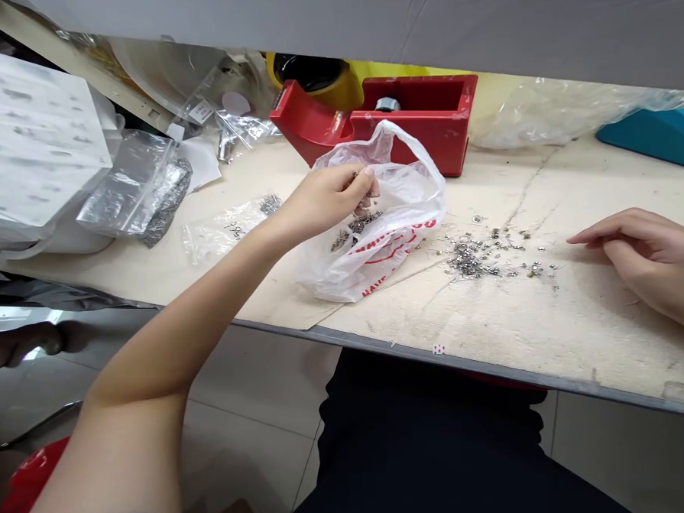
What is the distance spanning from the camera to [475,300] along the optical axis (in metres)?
0.233

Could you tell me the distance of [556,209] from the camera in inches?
8.89

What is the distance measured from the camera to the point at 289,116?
26.9cm

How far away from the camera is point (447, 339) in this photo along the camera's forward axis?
0.232 meters

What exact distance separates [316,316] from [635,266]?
0.998 ft

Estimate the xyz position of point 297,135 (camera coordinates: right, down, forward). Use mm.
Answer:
(-44, -174, 279)

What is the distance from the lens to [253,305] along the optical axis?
0.329 metres

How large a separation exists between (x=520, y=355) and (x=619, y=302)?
12.0cm

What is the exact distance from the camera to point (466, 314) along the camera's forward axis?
0.232 metres

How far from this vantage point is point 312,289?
260mm

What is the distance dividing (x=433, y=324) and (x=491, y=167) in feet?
0.847

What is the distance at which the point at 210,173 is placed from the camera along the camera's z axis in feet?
1.325

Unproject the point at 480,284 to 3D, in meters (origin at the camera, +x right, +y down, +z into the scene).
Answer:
(0.149, 0.041, 0.235)

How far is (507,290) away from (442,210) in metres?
0.132

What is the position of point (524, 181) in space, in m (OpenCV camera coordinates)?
(0.214, -0.118, 0.248)

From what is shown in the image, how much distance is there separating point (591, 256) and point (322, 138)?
341 millimetres

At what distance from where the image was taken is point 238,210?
1.229 feet
